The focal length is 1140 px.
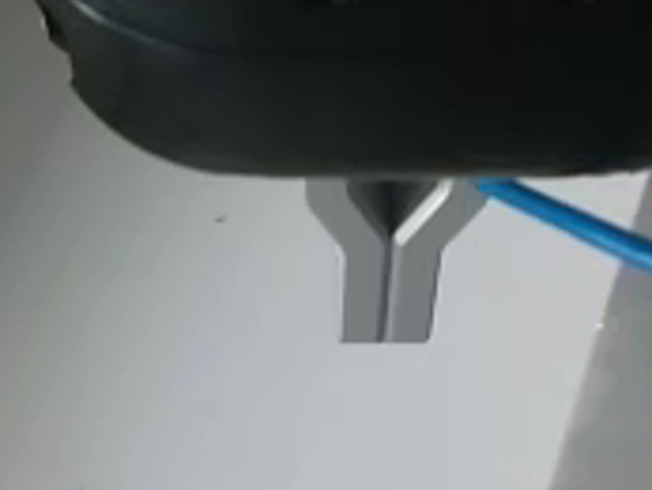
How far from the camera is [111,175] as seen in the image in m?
1.70

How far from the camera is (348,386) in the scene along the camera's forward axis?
1226mm

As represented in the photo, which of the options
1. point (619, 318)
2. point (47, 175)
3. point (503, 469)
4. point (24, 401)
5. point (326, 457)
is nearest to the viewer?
point (619, 318)

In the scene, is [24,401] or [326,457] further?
[24,401]

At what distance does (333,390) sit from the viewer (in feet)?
4.05

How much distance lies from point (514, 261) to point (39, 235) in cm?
79.1

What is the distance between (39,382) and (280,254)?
1.226 feet

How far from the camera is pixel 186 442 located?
4.245 feet

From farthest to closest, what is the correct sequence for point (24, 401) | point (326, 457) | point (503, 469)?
point (24, 401)
point (326, 457)
point (503, 469)

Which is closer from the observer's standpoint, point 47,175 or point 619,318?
point 619,318

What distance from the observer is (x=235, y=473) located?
123.2 cm

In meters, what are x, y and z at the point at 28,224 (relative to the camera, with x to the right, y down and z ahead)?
(-0.454, -0.032, 1.735)

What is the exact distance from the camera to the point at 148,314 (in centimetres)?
146.4

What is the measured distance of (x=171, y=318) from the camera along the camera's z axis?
4.715 ft

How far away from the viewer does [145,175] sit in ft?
5.43

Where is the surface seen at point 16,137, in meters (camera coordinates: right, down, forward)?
(-0.517, -0.180, 1.911)

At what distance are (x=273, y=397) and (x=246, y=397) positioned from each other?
37 millimetres

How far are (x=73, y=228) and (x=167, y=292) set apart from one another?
0.27 metres

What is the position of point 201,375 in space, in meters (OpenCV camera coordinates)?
(-0.148, 0.154, 1.349)

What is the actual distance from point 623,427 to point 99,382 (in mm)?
1238

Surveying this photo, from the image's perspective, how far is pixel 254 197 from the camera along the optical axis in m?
1.50

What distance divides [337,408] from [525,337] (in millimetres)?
215
